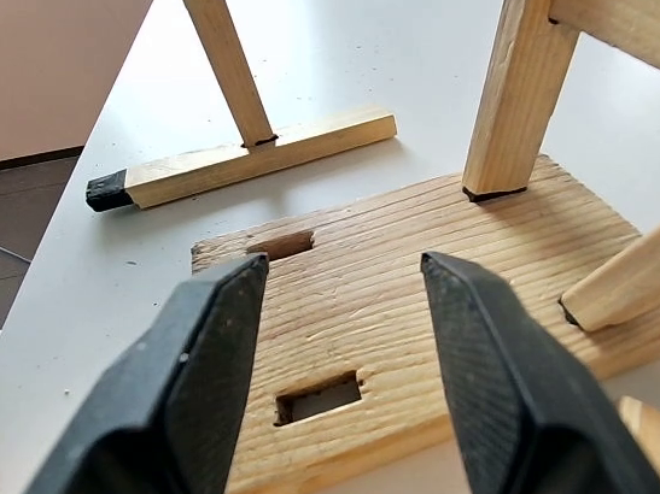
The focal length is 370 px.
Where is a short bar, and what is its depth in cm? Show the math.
Pixel: (226, 45)
Opposite edges: (206, 55), (240, 41)
Span in the image = √((240 - 206)² + (55 - 41)²) = 37 px
Actual span ≈ 2.3 cm
Depth = focal length × actual span / span in the image = 370 × 2.3 / 37 = 23.0 cm
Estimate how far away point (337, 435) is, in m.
0.133
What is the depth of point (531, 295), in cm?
16.5
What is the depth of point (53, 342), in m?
0.204
